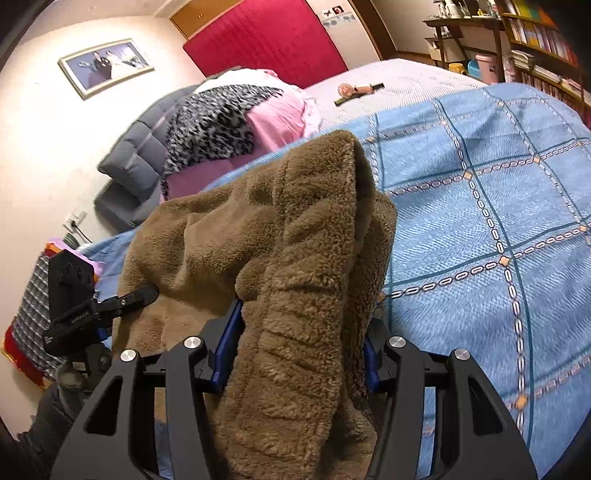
Q: Does the photo show a blue blanket? Answer yes or no.
A: yes
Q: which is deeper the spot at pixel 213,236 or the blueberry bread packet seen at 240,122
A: no blueberry bread packet visible
